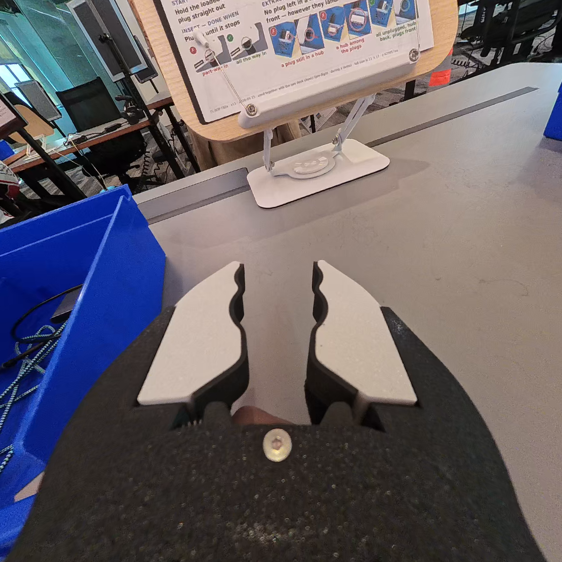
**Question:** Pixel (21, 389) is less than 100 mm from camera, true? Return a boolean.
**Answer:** false

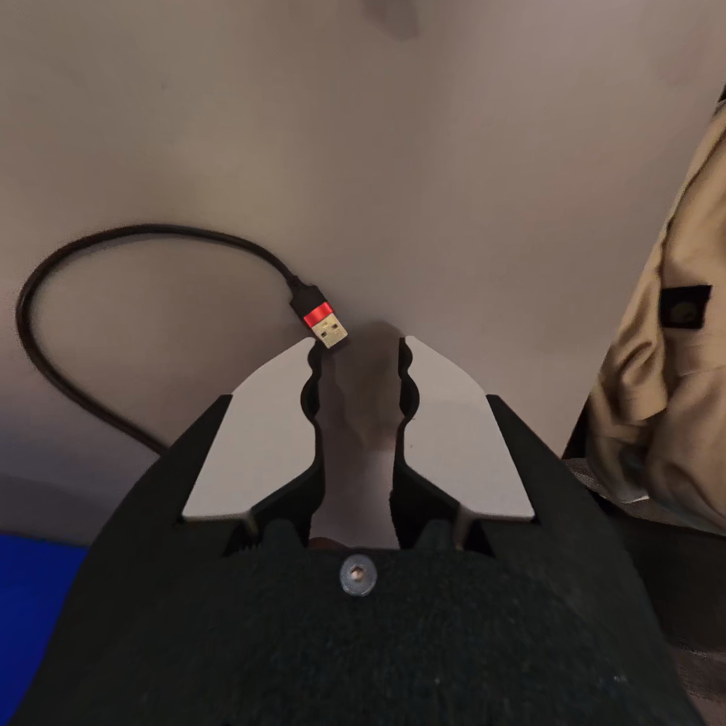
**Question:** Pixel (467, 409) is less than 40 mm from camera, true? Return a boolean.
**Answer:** false

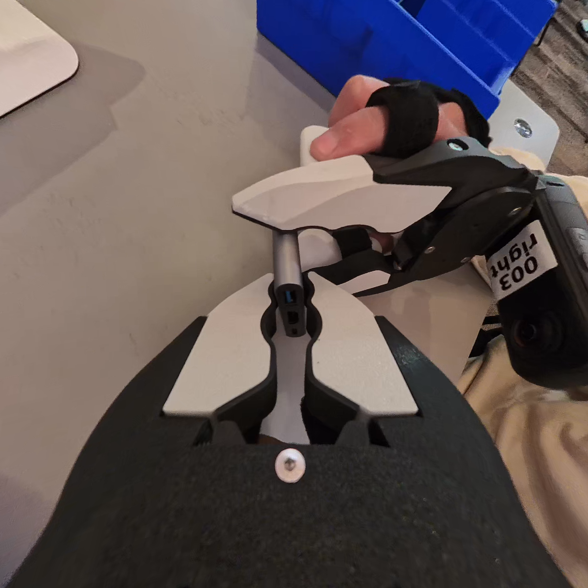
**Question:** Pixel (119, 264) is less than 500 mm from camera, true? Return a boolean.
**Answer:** true

